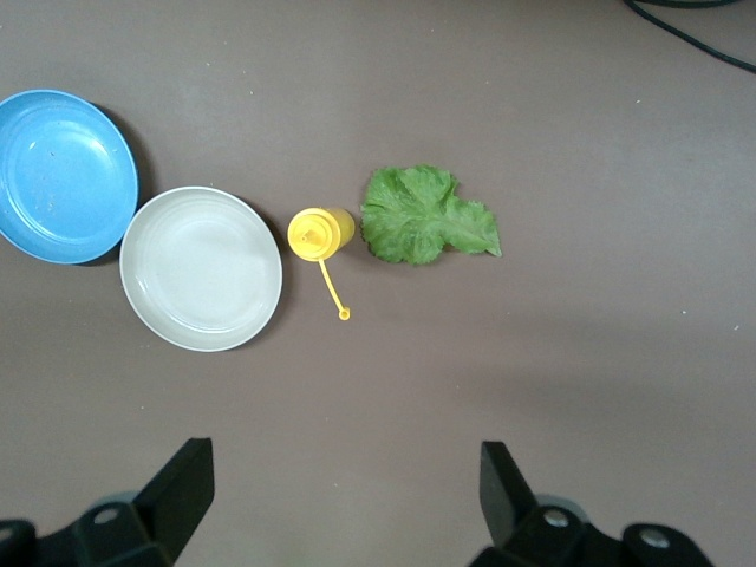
To be level with the green lettuce leaf, the gripper must still advance 36.8cm.
To bring the jaws onto the green lettuce leaf vertically in the wrist view, the gripper should travel 9.9cm up.
From the hand camera's perspective, the yellow squeeze bottle is offset from the gripper centerline by 7.9cm up.
